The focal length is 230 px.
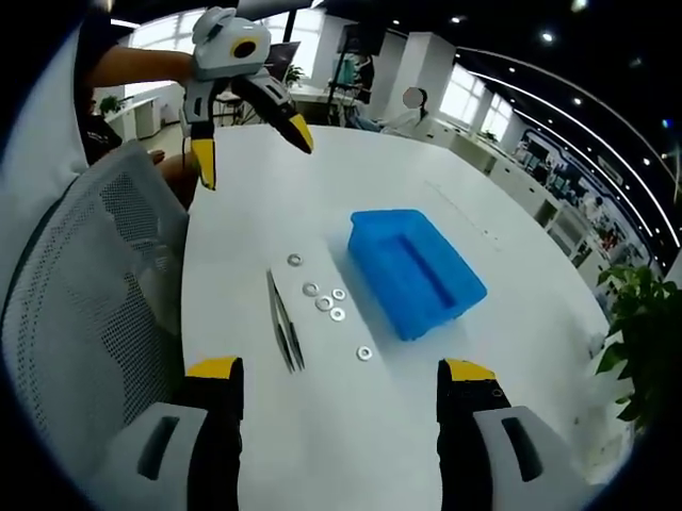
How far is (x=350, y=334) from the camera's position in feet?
0.740

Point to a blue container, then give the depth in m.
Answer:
[416, 272], 0.309 m

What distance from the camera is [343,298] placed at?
0.835 feet

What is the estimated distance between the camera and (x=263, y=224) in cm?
31.1

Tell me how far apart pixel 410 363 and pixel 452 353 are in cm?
6.1

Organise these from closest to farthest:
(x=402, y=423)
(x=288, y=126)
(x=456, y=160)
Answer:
(x=402, y=423), (x=288, y=126), (x=456, y=160)

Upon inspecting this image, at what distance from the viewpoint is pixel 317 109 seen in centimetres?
193.5

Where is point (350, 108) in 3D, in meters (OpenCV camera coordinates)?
(0.074, -1.611, 1.990)

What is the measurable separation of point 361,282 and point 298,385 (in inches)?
5.74

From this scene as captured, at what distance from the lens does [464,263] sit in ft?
0.868

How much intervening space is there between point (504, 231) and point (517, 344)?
383 millimetres

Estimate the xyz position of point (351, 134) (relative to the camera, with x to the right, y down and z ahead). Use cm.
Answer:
(3.1, -48.3, 77.0)

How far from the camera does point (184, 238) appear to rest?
0.293 meters

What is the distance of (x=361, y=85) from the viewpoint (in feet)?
5.378

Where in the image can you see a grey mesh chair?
[86, 309]

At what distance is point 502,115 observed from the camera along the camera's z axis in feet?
12.903

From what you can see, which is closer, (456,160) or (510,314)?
(510,314)

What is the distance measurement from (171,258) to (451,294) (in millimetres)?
405

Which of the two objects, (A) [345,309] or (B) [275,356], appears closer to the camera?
(B) [275,356]
